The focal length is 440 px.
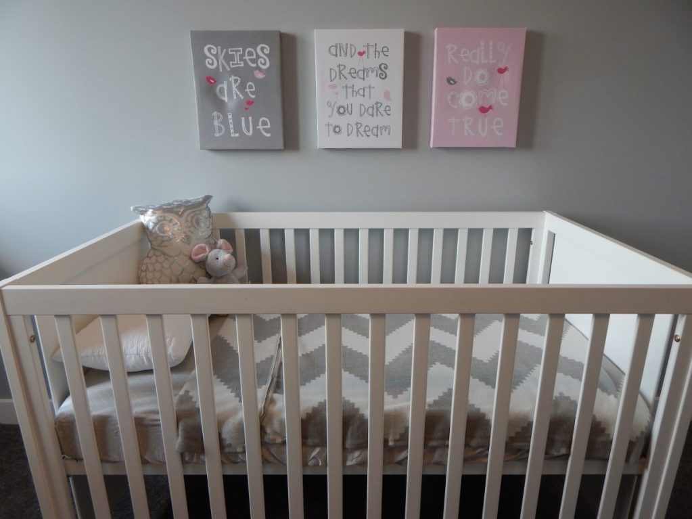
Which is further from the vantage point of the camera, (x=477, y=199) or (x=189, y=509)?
(x=477, y=199)

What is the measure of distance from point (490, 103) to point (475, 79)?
0.10 m

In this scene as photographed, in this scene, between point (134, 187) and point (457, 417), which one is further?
point (134, 187)

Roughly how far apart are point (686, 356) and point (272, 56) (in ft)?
4.72

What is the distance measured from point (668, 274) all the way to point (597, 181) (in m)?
0.78

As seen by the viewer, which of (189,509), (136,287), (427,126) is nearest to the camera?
(136,287)

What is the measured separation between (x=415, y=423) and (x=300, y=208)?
3.26 ft

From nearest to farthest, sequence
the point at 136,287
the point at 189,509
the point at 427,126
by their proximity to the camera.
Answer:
the point at 136,287 < the point at 189,509 < the point at 427,126

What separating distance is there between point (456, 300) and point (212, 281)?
0.95 metres

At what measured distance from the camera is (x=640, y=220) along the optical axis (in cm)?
169

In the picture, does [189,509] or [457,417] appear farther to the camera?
[189,509]

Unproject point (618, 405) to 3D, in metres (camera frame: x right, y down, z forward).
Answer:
(0.60, 0.32, 0.98)

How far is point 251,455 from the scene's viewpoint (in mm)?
949

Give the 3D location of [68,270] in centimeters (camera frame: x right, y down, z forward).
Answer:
(-68, 3, 109)

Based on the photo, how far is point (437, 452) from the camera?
1.01 metres

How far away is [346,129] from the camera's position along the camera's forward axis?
1590 mm

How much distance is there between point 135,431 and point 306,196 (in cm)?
100

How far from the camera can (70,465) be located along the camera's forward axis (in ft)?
3.41

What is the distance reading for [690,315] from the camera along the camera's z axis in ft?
2.88

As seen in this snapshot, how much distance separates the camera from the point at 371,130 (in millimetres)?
1588

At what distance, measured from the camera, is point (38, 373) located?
3.10 ft

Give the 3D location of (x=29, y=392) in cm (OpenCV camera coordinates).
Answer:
(-67, 28, 94)

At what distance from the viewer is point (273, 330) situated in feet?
4.65
